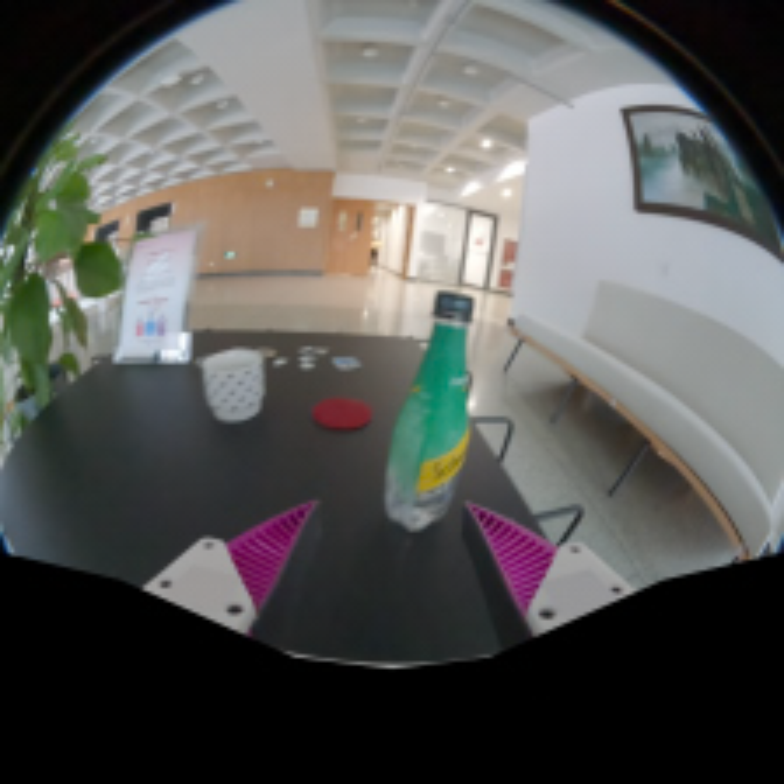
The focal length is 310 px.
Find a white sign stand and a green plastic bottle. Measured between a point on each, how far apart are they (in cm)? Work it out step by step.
White sign stand: at (155, 302), depth ≈ 52.5 cm
Green plastic bottle: at (432, 421), depth ≈ 22.6 cm
Offset in the image plane ≈ 62.1 cm
Depth offset = 52.5 - 22.6 = 29.9 cm
Distance = √(offset in the image plane² + depth offset²) = √(62.1² + 29.9²) = 68.9 cm
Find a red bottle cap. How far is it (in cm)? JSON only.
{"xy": [344, 414], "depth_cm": 45.7}
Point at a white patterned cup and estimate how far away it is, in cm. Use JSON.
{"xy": [236, 383], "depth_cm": 37.3}
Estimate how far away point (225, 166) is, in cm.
460.5
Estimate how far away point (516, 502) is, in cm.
32.2
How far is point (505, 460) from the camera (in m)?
1.02
